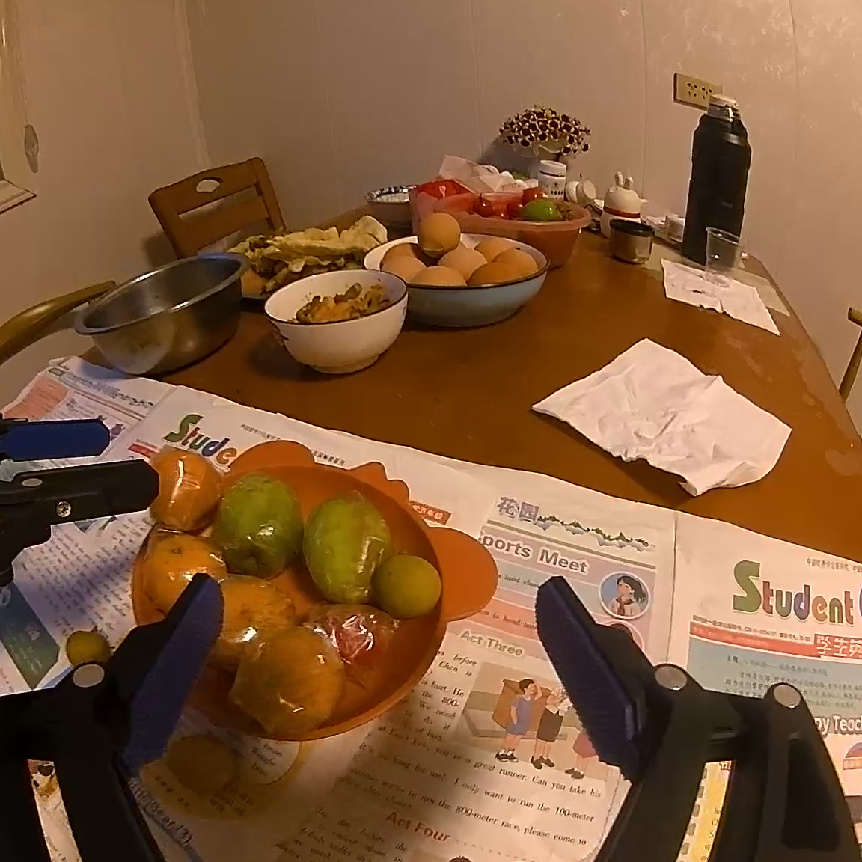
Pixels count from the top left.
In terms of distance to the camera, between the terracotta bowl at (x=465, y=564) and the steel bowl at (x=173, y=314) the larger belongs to the steel bowl.
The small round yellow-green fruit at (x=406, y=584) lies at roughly 6.8 inches from the camera.
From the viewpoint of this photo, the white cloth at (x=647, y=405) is 11.6 inches away.
